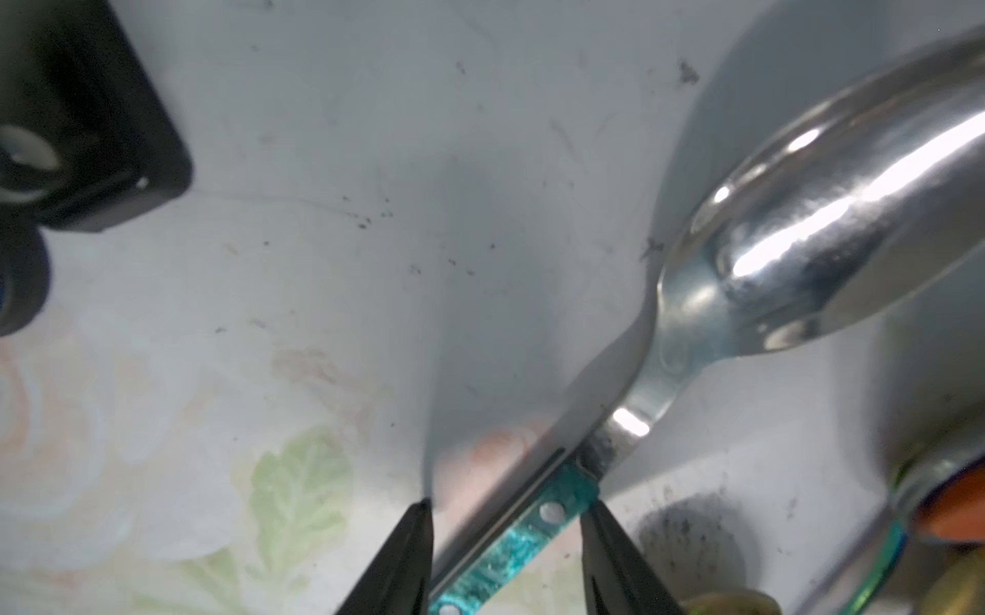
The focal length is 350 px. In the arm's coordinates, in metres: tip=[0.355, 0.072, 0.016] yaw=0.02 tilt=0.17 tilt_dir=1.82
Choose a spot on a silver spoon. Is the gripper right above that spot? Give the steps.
Silver spoon: at (849, 210)
Where the gripper would land: (495, 510)
Offset right in the image ≈ 0.066 m
Offset up in the image ≈ 0.076 m
Image right, in the arm's axes = (cos(yaw), sin(yaw)) = (cos(0.02), sin(0.02)) = (1.000, 0.020)
Image up, in the arm's axes = (-sin(yaw), cos(yaw)) = (-0.020, 1.000)
Move = offset right * image right + offset up * image up = 0.066 * (1.000, 0.020) + 0.076 * (-0.020, 1.000) = (0.064, 0.077) m
Goal = tip + move = (0.355, 0.072) + (0.064, 0.077) = (0.419, 0.149) m
Distance to move = sqrt(0.064^2 + 0.077^2) = 0.100 m
Lined up (within 0.02 m)? 0.100 >= 0.02, so no
